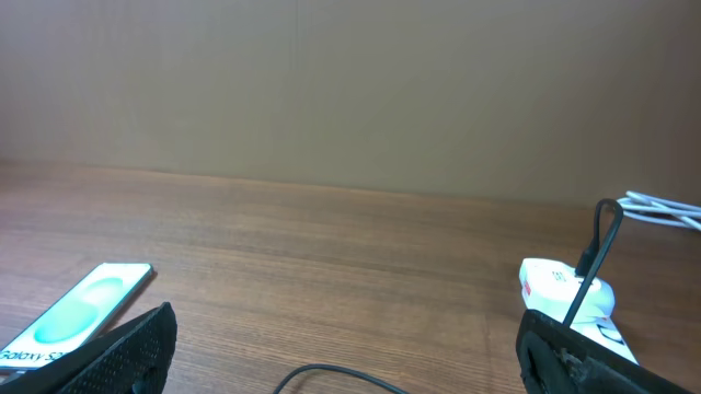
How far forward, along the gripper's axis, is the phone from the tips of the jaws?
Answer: 189 millimeters
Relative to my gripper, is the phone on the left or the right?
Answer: Left
